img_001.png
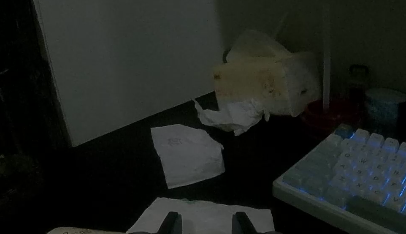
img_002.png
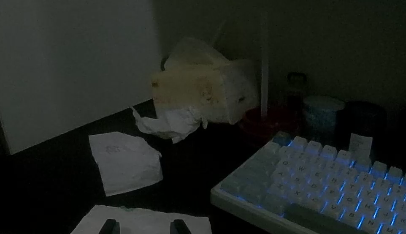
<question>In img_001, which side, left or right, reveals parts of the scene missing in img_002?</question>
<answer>Left.</answer>
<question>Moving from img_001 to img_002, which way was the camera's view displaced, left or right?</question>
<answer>Right.</answer>
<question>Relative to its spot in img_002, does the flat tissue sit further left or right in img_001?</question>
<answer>Right.</answer>
